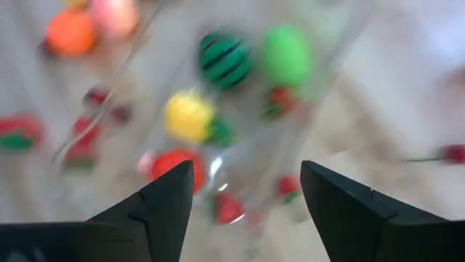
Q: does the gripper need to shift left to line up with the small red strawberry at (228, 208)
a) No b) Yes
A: b) Yes
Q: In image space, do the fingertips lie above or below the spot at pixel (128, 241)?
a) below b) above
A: b) above
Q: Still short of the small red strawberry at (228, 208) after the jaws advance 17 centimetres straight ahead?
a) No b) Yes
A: a) No
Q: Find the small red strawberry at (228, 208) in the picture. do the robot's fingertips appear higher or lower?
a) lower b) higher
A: b) higher
